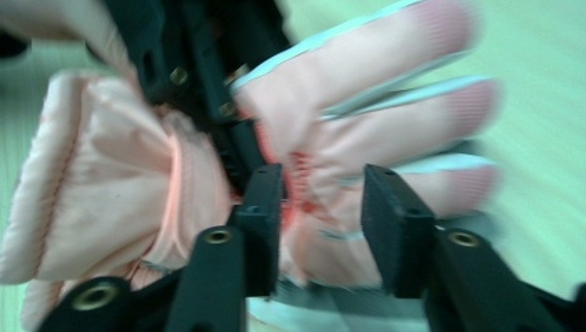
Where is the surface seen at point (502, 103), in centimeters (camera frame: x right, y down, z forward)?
(13.8, -4.1, 19.7)

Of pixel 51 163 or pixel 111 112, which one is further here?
pixel 111 112

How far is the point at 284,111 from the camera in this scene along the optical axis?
128 millimetres

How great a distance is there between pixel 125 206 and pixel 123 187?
1.3 centimetres

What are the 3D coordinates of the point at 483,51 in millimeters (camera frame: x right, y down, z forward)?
(143, -85, 223)

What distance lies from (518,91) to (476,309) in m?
0.206

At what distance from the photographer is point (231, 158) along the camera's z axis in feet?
0.425

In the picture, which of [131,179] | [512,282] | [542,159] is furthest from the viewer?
[542,159]

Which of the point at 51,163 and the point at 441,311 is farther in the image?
the point at 51,163

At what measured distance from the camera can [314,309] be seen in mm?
142

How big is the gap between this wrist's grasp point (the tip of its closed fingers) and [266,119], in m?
0.037

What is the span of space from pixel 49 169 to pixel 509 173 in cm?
21.5

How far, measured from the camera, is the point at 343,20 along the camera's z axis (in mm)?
260

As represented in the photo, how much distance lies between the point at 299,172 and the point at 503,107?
154 mm

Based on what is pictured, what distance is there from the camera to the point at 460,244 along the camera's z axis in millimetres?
66

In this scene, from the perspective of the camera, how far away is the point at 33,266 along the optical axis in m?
0.117

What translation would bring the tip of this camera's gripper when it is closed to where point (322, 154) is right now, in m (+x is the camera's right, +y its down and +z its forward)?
(0.004, -0.011, 0.015)

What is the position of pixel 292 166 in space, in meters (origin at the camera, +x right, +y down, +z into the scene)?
(0.000, 0.000, 0.132)

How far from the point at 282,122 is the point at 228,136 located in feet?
0.082

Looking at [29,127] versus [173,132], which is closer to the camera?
[173,132]

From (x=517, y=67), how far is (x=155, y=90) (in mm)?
237

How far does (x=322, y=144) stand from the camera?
0.417 feet

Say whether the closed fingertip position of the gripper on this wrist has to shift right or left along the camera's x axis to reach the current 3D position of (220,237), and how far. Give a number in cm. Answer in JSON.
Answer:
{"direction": "left", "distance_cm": 2.5}

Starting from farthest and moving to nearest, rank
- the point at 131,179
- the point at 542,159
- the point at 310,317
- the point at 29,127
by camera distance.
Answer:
1. the point at 29,127
2. the point at 542,159
3. the point at 310,317
4. the point at 131,179

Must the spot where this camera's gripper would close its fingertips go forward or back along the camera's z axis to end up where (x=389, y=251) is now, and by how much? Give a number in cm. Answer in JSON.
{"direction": "back", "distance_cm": 3.4}

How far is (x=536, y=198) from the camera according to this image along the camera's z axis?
0.527 ft

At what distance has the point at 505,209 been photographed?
15.9cm
